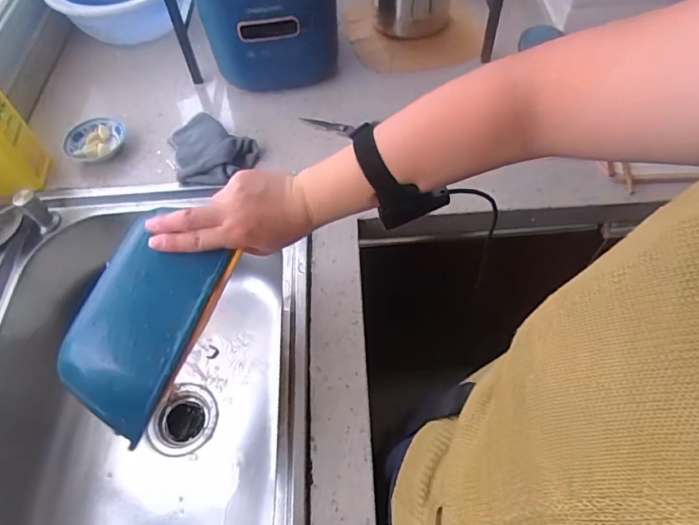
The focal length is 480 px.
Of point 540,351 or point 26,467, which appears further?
point 26,467

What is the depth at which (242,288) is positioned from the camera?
2.721 ft

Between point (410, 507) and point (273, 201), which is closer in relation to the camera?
point (410, 507)

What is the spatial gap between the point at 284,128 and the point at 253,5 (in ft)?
0.600

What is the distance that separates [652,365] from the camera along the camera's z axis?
174 mm

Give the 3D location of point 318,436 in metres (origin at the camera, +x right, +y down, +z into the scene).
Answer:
(-0.033, 0.188, 0.517)

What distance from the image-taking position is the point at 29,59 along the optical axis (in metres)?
1.005

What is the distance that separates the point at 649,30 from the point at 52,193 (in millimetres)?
771

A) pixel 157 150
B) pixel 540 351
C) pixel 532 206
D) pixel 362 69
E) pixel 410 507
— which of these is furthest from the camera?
pixel 362 69

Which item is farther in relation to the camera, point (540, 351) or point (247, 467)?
point (247, 467)

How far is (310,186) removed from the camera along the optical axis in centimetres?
42.8

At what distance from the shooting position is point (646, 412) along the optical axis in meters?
0.171

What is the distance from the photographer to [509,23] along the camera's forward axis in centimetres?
97.2

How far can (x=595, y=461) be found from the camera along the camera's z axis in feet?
0.586

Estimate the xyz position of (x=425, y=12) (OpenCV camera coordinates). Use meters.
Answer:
(0.151, -0.501, 0.969)

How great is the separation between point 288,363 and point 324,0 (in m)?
0.522

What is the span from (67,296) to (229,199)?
46.2 cm

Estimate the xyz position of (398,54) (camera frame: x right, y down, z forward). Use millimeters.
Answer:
(90, -382, 886)

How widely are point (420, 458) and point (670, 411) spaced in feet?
0.738

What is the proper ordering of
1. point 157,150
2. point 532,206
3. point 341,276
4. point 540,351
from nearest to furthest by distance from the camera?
point 540,351 → point 341,276 → point 532,206 → point 157,150

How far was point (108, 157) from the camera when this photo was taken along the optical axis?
0.743m

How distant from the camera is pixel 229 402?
0.750 m

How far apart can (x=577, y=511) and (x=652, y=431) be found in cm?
4.1
